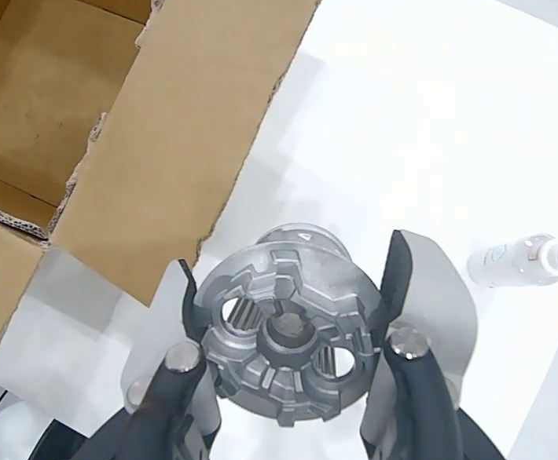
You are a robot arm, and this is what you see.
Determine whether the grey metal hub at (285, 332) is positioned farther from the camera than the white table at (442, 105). Nope.
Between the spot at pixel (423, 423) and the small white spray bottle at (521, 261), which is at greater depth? The small white spray bottle at (521, 261).
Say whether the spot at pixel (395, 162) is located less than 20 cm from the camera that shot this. Nope.
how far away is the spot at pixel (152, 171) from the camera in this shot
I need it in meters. 0.239 m.
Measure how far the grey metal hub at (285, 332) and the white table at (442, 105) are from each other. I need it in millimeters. 349 mm.
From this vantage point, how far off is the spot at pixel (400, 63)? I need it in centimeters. 39.3 cm.
